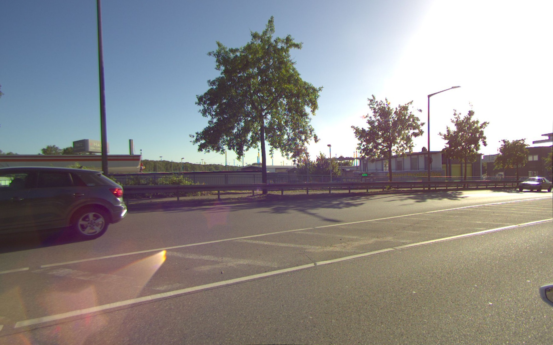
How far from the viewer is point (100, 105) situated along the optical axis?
34.4ft

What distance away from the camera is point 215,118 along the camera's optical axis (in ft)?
52.7

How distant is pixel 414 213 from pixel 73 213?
1079 cm

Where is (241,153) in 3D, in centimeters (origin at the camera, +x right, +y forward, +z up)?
(-235, 1803, 126)

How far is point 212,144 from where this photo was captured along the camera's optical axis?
15614 millimetres

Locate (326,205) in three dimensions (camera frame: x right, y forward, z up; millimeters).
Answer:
(2138, 12563, -1310)

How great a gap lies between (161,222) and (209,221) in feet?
5.09

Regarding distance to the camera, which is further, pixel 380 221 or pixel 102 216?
pixel 380 221

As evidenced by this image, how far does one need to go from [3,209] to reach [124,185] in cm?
209

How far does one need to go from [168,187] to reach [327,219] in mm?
4880

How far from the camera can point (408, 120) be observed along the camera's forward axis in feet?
72.8

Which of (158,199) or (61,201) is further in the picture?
(158,199)

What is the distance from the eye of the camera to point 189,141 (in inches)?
562

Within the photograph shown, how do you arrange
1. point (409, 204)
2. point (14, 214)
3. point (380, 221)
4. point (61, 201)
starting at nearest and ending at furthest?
1. point (14, 214)
2. point (61, 201)
3. point (380, 221)
4. point (409, 204)

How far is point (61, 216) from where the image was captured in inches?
228

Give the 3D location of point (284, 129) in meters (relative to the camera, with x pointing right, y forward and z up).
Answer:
(0.38, 18.49, 2.81)

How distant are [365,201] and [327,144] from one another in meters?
22.6

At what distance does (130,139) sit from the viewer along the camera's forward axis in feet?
67.7

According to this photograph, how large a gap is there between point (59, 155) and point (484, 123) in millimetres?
37238

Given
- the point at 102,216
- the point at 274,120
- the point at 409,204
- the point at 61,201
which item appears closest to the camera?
the point at 61,201

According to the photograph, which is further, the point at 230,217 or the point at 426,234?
the point at 230,217

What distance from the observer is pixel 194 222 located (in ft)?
26.5

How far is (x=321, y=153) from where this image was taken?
163 feet
